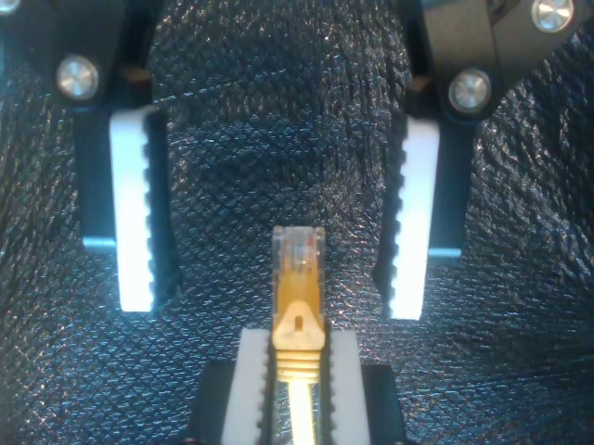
Prompt: For the log: distance between point (177, 80) and point (181, 204)? (Unit: metres)
Response: Around 0.096 m, point to point.

Prompt: Depth to point (177, 80), please. (Unit: metres)
Response: I'd estimate 0.440 m.

Prompt: Camera-to-point (499, 171) range? (Unit: metres)
Response: Its depth is about 0.447 m.

Prompt: Can you tell if point (61, 310) is more than 0.3 m away from the camera?
Response: yep

Prompt: Along the viewing direction, how far away is point (5, 276)? (Unit: metres)
Response: It's 0.440 m away.

Prompt: Depth reading at point (181, 204)? (Unit: metres)
Response: Estimated at 0.441 m.

Prompt: camera to point (1, 105) distance pls
(Unit: metres)
Response: 0.441 m, roughly.

